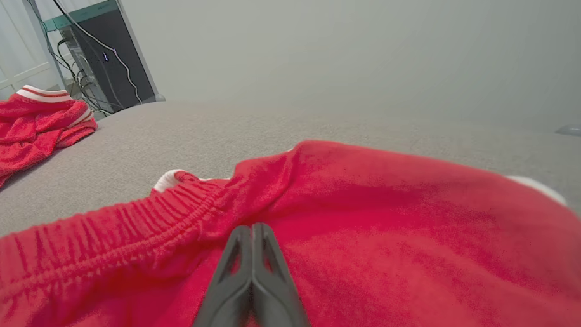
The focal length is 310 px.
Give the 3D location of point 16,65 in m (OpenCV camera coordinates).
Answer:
(-1.809, -0.669, 1.902)

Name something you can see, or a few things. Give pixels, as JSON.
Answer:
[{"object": "red cloth", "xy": [412, 238]}]

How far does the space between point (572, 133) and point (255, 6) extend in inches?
21.81

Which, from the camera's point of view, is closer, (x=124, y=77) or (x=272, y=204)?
(x=272, y=204)

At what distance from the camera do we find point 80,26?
1376mm

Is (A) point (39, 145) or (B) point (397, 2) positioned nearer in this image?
(A) point (39, 145)

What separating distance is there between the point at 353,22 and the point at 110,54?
56.79 inches

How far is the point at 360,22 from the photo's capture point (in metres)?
0.559

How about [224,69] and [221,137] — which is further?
[224,69]

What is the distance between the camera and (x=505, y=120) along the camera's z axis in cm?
52.1

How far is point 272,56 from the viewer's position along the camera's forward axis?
2.232 feet

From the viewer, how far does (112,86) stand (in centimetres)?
159.8

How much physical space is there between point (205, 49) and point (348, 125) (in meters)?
0.591

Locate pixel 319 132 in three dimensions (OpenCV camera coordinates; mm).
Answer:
(24, -26, 284)

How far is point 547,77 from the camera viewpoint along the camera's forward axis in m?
0.470

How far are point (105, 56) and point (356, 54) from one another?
4.744 ft

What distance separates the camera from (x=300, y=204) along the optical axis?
0.386 ft

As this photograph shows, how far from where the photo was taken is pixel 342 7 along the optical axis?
563 mm
